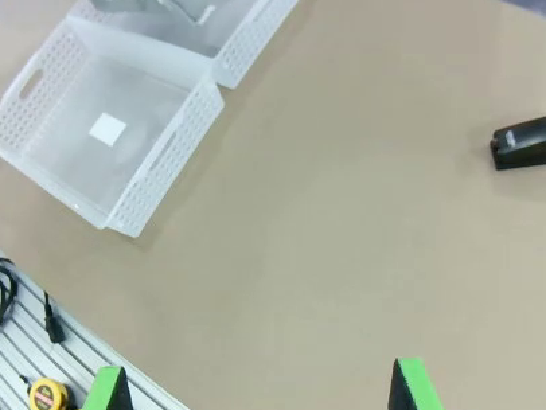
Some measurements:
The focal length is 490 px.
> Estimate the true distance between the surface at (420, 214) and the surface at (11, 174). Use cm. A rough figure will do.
~56 centimeters
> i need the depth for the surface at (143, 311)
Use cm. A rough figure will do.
~51 centimeters
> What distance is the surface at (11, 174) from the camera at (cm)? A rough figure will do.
~65 centimeters
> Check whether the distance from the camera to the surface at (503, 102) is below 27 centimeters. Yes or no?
No
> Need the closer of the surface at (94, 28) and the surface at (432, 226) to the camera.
The surface at (432, 226)
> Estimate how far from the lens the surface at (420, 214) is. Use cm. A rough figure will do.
~47 centimeters
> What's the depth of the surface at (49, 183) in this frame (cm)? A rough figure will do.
~52 centimeters
